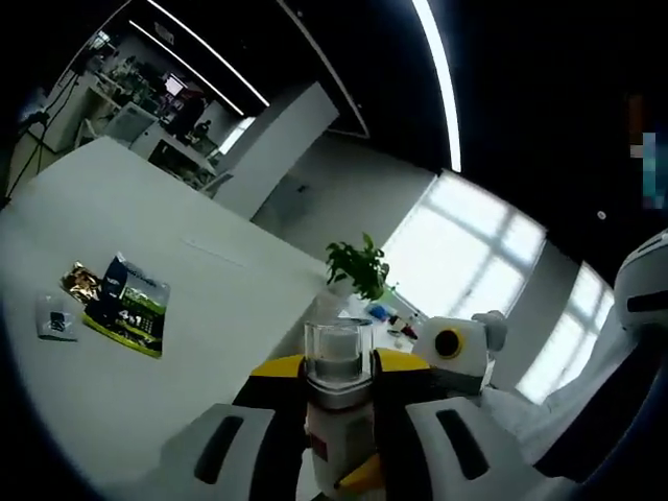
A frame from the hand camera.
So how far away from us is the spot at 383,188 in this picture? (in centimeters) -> 306.7 cm
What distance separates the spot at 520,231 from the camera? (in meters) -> 2.099 m
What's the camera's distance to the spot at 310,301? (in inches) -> 31.4 in
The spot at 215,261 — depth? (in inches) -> 20.2 in
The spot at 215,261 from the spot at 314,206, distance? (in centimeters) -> 301.8 cm
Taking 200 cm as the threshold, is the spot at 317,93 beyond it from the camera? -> yes
